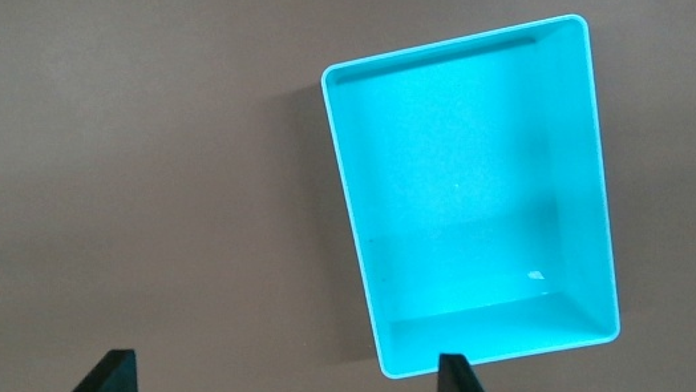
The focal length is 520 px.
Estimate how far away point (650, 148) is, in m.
0.56
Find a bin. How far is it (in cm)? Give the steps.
Pixel: (470, 196)
Endpoints: (350, 226), (604, 175)
Apparent span = √((604 - 350)² + (226 - 175)²) = 259 px
Physical span ≈ 26.4 cm
Distance from the camera = focal length · physical span / apparent span = 520 · 26.4 / 259 = 53.0 cm
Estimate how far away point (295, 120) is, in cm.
57.6
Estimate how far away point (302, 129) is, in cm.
57.8
